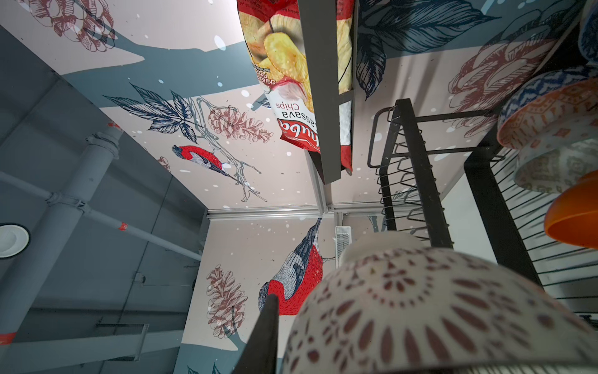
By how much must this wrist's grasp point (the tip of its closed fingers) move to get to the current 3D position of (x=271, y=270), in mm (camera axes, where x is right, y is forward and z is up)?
(-101, 723, -266)

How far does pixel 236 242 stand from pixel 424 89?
815mm

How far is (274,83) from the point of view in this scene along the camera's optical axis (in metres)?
0.320

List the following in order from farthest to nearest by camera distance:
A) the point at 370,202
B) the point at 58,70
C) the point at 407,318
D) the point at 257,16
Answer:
1. the point at 370,202
2. the point at 58,70
3. the point at 257,16
4. the point at 407,318

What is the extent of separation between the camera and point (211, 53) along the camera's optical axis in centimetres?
40.8

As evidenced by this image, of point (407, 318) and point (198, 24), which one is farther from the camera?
point (198, 24)

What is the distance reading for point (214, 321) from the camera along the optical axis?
0.770 m

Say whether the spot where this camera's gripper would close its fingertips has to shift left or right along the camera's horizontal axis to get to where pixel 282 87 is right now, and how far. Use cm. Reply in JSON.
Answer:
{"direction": "left", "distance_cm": 2.2}

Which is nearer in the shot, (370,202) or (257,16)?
(257,16)

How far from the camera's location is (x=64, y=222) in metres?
1.323

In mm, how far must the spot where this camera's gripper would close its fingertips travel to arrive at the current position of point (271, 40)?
280

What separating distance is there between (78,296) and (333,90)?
3.049 m

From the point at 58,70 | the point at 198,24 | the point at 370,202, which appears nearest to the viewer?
the point at 198,24

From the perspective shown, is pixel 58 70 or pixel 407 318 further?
pixel 58 70

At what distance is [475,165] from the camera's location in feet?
1.482

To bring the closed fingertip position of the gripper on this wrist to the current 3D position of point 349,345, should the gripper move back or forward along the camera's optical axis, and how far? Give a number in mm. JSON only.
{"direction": "back", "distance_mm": 41}

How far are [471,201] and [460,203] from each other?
0.047m

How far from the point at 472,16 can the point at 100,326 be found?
3.415 metres

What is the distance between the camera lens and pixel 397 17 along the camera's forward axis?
343mm

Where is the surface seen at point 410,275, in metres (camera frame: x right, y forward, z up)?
(0.033, 0.062, -0.025)

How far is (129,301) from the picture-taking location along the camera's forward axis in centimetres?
250.7

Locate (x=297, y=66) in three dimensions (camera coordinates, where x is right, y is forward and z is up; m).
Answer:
(-0.001, 0.276, 0.145)

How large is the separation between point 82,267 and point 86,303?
1.106ft

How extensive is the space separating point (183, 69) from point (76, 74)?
25.0 cm

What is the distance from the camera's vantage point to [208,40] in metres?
0.388

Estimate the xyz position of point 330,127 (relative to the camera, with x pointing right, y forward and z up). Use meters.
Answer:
(0.048, 0.313, 0.078)

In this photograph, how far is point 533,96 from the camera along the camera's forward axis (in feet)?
0.817
